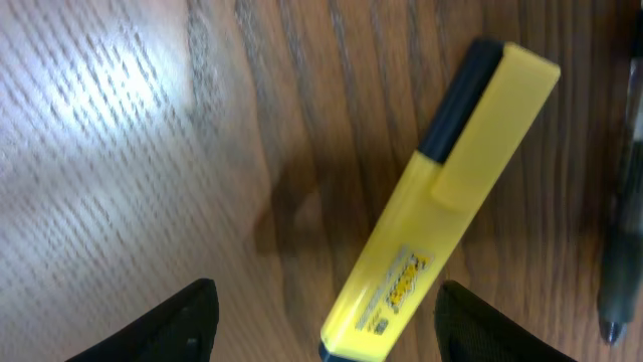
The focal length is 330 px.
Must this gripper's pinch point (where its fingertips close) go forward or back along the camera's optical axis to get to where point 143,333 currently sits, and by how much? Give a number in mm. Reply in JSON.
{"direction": "back", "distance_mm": 33}

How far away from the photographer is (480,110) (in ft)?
0.270

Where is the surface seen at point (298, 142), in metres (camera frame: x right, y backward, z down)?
(-0.008, -0.097, -0.012)

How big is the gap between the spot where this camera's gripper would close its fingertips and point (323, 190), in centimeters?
3.2

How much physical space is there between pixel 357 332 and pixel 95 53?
0.113m

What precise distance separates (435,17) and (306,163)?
5.3cm

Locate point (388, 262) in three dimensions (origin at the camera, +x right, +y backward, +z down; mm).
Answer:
(20, -100, 25)

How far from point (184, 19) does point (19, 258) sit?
3.84 inches

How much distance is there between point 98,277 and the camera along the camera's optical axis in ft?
0.369

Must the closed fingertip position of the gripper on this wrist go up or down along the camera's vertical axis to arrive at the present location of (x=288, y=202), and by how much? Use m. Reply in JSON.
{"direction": "up", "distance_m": 0.027}

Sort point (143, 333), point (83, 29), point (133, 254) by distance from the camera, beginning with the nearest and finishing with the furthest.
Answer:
point (143, 333)
point (83, 29)
point (133, 254)

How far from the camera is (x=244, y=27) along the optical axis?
8.5 centimetres

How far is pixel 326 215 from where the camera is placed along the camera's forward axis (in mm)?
107

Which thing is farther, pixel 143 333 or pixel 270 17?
pixel 270 17

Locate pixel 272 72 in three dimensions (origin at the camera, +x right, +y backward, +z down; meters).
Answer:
(-0.014, -0.089, -0.030)

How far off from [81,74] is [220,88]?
1.45 inches

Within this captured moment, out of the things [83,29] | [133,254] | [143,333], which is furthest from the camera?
[133,254]

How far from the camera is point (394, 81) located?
0.092 m

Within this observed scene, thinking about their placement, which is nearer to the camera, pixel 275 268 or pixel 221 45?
pixel 221 45

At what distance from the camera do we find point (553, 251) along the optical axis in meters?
0.119

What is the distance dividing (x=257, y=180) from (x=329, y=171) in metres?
0.022

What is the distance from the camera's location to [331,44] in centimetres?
8.7

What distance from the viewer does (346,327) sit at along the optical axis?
0.109 metres

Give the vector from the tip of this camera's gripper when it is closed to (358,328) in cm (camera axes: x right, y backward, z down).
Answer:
(1.2, -1.4, 1.5)

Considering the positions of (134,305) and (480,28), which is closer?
(480,28)

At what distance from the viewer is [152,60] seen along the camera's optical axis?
3.40 inches

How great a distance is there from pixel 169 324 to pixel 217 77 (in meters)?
0.062
